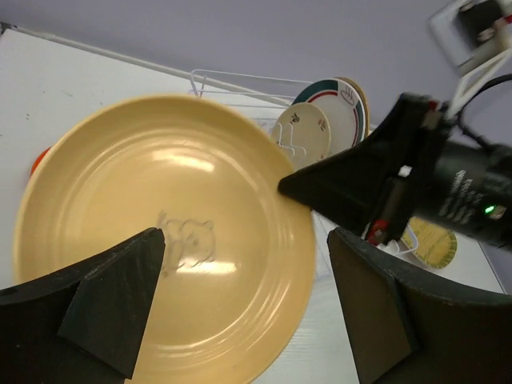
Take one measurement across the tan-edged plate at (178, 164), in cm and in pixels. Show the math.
True size ≈ 19.4 cm
Edges: (64, 137), (289, 338)
Size in pixels = √((289 - 64)² + (338 - 137)²) = 302 px
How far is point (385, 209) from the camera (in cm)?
19.5
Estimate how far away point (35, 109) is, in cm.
50.1
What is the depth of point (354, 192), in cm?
21.8
